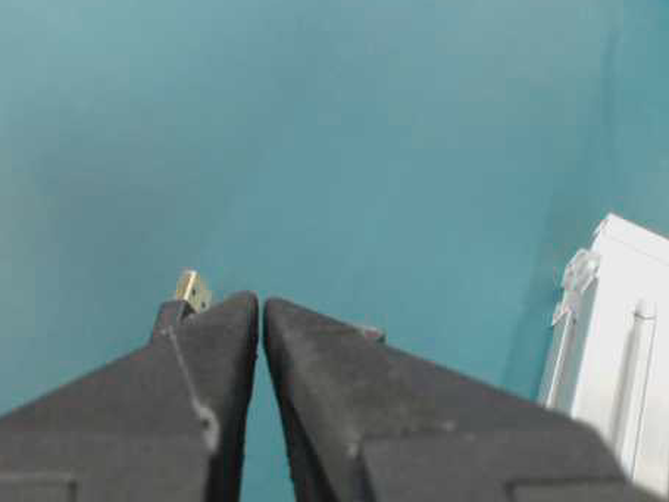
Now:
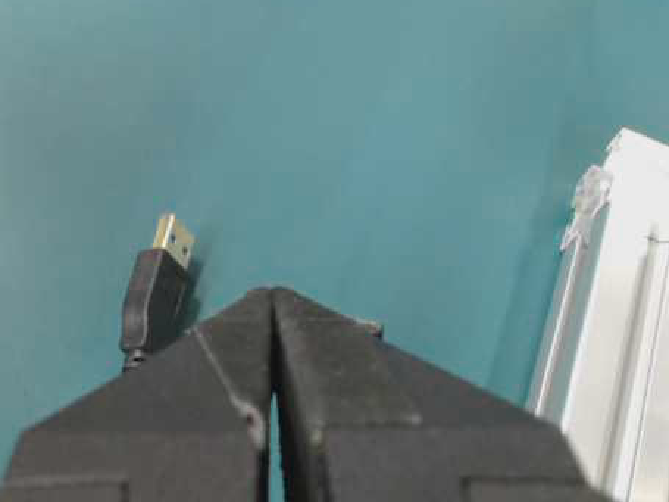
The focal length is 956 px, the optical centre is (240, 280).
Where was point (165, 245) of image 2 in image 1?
[187, 297]
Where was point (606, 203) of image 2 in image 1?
[594, 280]
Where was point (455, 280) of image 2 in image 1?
[453, 349]
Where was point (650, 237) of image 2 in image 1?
[636, 313]
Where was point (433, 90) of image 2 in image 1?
[432, 178]
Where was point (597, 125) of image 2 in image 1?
[584, 217]
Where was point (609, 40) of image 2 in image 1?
[593, 142]
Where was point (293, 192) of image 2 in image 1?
[303, 261]
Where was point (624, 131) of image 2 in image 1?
[610, 217]
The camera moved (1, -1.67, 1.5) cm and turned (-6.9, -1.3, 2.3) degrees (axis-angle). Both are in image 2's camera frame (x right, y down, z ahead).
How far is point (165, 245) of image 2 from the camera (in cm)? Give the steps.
In image 1: (187, 297)
Lens distortion: small
Without the rotation = (187, 297) rotated by (6.9, 1.3, -2.3) degrees = (207, 183)
Disparity in y = 183 - 245 = -62 px
Pixels from centre = 183 - 280 = -97 px
Depth = (focal length · move down - pixels from centre · move ahead) / disparity = (956 · (-1.67) - (-97) · 1.5) / (-62) = (-1596.52 - (-145.5)) / (-62) = -1451.02 / (-62) = 23.4 cm
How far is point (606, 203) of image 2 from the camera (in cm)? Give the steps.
In image 1: (594, 280)
Lens distortion: small
Without the rotation = (594, 280) rotated by (6.9, 1.3, -2.3) degrees = (619, 149)
Disparity in y = 149 - 203 = -54 px
Pixels from centre = 149 - 280 = -131 px
Depth = (focal length · move down - pixels from centre · move ahead) / disparity = (956 · (-1.67) - (-131) · 1.5) / (-54) = (-1596.52 - (-196.5)) / (-54) = -1400.02 / (-54) = 25.9 cm
